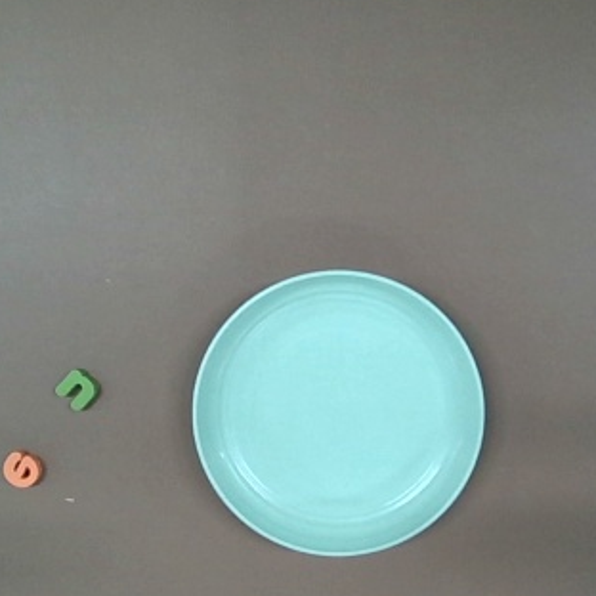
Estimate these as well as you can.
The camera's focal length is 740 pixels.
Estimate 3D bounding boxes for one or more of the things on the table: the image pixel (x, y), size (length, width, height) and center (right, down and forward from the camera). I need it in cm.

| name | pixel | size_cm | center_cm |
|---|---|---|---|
| turquoise plate | [337, 413] | [19.4, 19.3, 2.0] | [2.9, 8.0, 51.0] |

